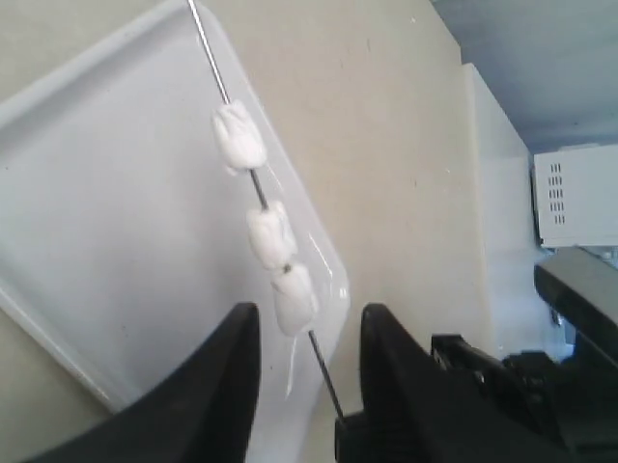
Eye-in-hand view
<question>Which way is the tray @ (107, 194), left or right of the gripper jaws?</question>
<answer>left</answer>
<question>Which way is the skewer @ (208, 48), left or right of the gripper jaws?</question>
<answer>left</answer>
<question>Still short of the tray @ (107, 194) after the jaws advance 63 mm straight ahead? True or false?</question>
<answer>true</answer>
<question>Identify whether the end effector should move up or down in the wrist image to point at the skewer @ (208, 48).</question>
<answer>up</answer>
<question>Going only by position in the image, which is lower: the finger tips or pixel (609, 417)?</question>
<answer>pixel (609, 417)</answer>
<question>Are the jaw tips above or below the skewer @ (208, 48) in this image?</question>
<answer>below</answer>
